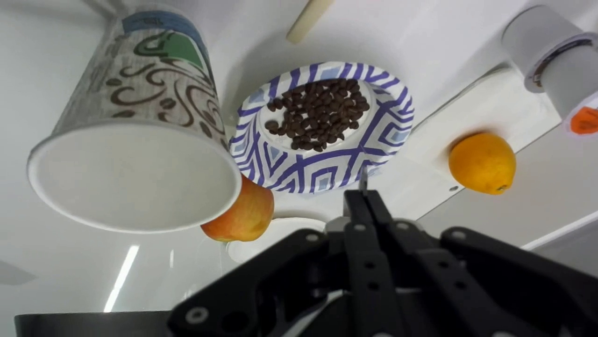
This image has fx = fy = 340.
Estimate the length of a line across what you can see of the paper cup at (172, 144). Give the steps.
Physical span ~ 8.6 cm
Edges: (77, 85), (240, 187)
Apparent span = sqrt((240 - 77)**2 + (187 - 85)**2) = 192 px
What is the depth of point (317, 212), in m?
0.436
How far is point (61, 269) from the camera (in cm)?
46.6
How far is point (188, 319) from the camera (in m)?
0.083
